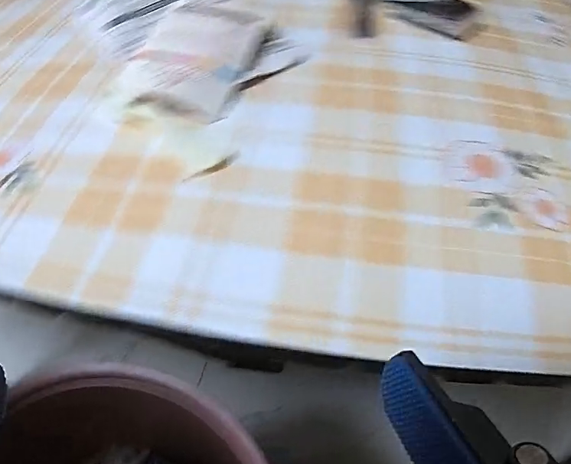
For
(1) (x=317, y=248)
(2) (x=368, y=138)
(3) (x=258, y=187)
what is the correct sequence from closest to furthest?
(1) (x=317, y=248) < (3) (x=258, y=187) < (2) (x=368, y=138)

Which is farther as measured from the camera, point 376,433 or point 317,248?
point 376,433

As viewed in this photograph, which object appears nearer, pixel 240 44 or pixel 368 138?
pixel 368 138

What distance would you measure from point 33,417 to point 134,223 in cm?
22.8

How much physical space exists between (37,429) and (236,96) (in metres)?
0.304

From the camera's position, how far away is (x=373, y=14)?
1.123 feet

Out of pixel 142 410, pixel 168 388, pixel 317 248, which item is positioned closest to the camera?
pixel 317 248

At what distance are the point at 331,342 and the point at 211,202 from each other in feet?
0.282

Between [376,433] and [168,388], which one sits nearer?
[168,388]

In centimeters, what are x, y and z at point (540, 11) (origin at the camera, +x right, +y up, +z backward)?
(25.3, 20.2, -36.7)

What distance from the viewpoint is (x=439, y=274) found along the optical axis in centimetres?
18.2

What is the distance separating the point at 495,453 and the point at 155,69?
247 mm

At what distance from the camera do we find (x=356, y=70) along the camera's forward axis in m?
0.284

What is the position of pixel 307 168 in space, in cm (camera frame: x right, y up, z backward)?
(1.1, 3.0, -22.3)

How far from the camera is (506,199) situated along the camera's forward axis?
20.9 cm

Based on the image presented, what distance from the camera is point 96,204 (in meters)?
0.211

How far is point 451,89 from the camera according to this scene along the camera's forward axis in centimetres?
27.1

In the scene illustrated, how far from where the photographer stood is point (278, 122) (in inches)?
9.78

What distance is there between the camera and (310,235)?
0.196 metres

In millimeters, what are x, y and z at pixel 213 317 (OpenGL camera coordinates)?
(-26, -32, -171)

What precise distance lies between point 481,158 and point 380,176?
59 millimetres

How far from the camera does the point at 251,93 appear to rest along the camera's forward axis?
268 mm

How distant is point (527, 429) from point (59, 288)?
682mm
